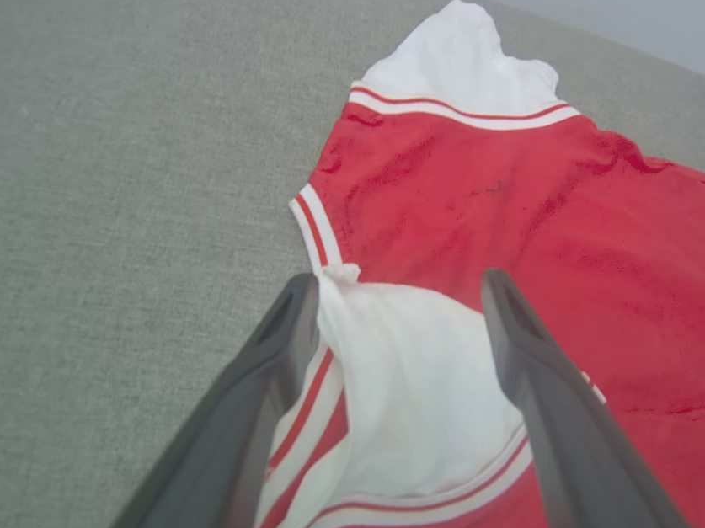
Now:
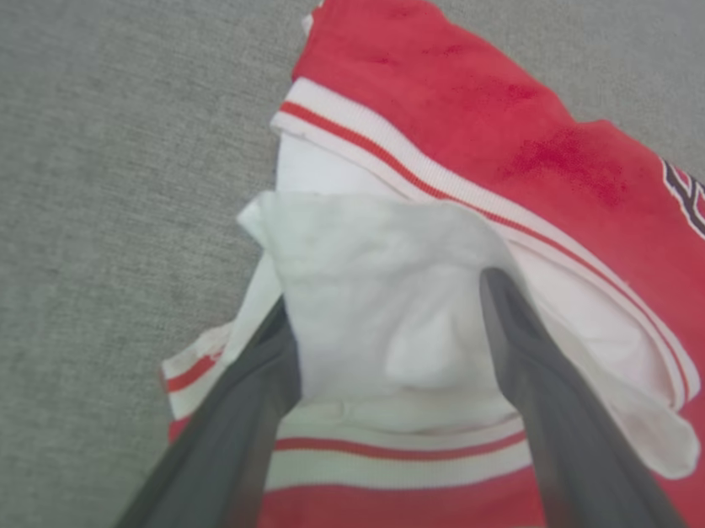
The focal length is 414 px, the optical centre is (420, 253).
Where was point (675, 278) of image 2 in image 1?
[605, 326]
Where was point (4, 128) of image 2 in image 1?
[91, 302]
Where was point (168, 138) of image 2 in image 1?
[202, 289]
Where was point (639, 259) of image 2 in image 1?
[570, 316]
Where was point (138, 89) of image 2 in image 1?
[177, 257]
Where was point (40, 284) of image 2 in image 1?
[127, 408]
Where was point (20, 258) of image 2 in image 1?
[113, 392]
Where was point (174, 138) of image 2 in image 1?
[206, 288]
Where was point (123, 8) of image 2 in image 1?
[160, 199]
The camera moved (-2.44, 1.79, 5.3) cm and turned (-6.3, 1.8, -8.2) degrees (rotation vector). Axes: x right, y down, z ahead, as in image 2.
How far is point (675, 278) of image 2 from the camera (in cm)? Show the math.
Same point in image 1: (605, 326)
Lens distortion: small
Corrected for the turn = (605, 326) rotated by (6.3, -1.8, 8.2) degrees = (578, 303)
Disparity in x = 578 - 675 = -97 px
Pixels from centre = 578 - 420 = 158 px
Depth = (focal length × move right - pixels from centre × move ahead) / disparity = (414 × (-2.44) - 158 × 5.3) / (-97) = (-1010.16 - 837.4) / (-97) = -1847.56 / (-97) = 19.0 cm
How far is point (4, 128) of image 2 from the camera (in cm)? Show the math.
Same point in image 1: (91, 302)
Lens distortion: too large to triangulate
Depth ≈ 11.3 cm
